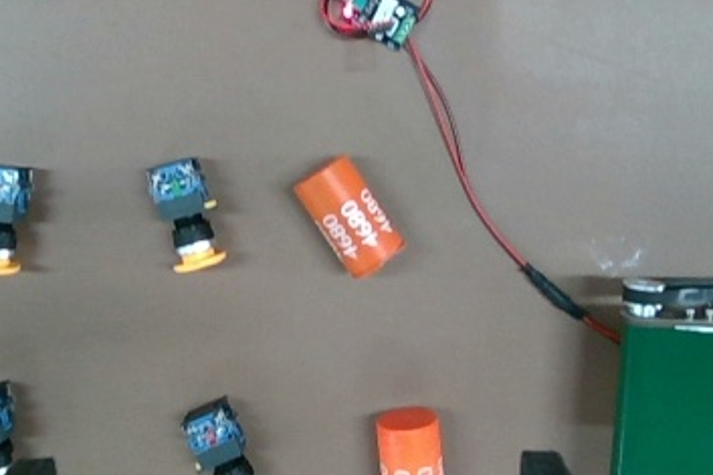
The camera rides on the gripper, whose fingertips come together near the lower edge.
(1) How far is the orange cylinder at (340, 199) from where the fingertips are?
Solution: around 38.0cm
